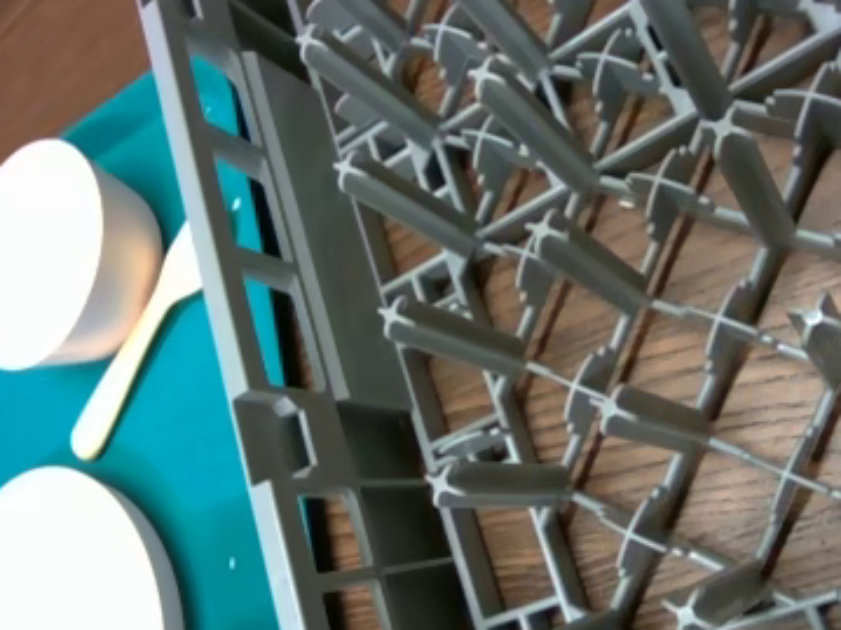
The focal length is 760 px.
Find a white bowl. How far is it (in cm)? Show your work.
Location: (62, 251)
Edge pixels: (3, 369), (102, 170)
Size in pixels = √((102 - 3)² + (369 - 170)²) = 222 px
True size ≈ 11.3 cm
Depth = focal length × true size / size in pixels = 760 × 11.3 / 222 = 38.7 cm
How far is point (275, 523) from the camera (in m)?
0.223
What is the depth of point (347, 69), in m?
0.263
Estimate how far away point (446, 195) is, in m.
0.311
